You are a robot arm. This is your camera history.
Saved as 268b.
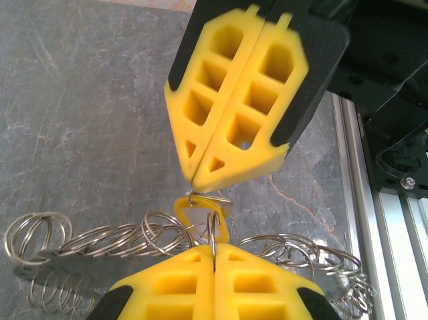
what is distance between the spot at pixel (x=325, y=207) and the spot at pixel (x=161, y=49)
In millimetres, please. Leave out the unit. 353
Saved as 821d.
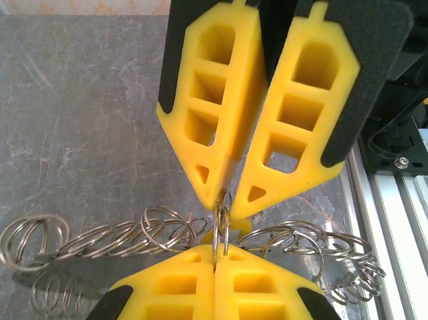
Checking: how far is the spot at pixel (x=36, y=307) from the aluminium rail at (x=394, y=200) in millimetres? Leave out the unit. 371
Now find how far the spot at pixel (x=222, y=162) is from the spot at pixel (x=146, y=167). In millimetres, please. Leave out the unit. 251
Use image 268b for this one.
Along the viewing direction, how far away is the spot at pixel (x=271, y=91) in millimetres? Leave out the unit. 84
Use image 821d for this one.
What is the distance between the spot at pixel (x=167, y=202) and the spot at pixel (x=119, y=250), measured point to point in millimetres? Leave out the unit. 69
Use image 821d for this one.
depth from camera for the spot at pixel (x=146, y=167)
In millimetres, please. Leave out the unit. 319
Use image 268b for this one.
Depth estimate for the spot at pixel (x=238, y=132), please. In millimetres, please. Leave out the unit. 99
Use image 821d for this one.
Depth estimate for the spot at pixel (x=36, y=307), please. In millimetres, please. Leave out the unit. 238
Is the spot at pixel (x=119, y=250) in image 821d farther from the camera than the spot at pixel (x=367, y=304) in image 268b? Yes.
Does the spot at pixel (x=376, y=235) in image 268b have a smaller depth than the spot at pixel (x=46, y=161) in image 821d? Yes.
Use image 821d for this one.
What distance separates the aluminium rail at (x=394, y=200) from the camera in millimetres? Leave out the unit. 280
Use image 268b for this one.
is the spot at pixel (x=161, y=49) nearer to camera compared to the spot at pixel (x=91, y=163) No.
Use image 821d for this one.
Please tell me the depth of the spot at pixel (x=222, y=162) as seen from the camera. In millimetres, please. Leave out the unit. 82
